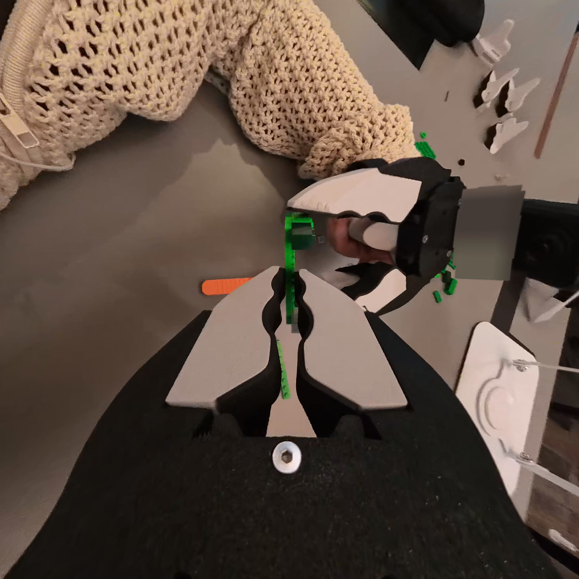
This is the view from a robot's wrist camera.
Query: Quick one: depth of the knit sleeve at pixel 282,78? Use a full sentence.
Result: The z-distance from the camera to the knit sleeve at pixel 282,78 is 22.5 centimetres.
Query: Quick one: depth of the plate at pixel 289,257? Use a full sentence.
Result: The z-distance from the camera to the plate at pixel 289,257 is 12.7 centimetres.
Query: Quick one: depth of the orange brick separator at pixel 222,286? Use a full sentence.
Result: The z-distance from the camera to the orange brick separator at pixel 222,286 is 25.4 centimetres.
